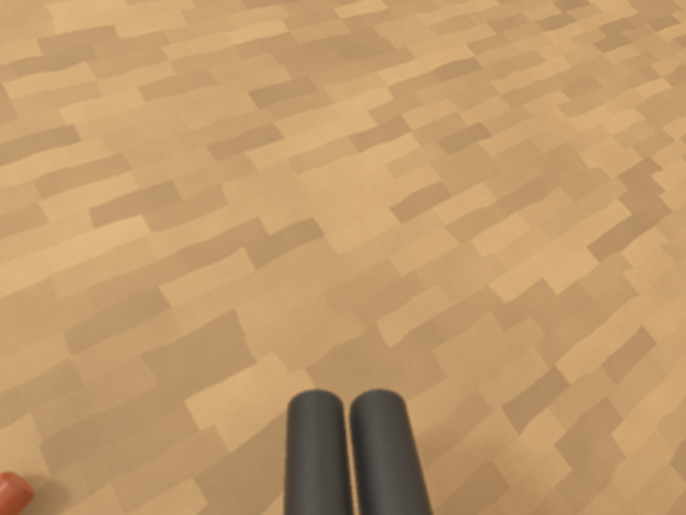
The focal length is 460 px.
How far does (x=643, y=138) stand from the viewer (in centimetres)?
23.2

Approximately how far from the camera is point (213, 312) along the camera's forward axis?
0.138 m

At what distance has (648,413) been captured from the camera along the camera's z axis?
0.540ft

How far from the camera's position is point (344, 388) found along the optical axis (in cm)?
13.9

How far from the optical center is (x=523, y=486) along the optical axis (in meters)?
0.142

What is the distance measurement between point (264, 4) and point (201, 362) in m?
0.163

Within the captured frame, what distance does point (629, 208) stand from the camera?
207mm

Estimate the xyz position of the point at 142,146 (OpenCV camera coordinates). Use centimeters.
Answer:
(-7.1, -3.9, 15.5)

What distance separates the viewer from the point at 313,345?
142 millimetres

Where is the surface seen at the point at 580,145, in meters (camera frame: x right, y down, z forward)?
(0.109, -0.052, 0.217)

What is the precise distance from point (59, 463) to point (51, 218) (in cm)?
7.1

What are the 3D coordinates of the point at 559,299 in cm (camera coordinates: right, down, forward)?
(7.9, 1.5, 17.5)

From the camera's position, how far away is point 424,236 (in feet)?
0.562

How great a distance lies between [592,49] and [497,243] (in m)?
0.154

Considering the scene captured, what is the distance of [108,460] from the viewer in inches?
4.52
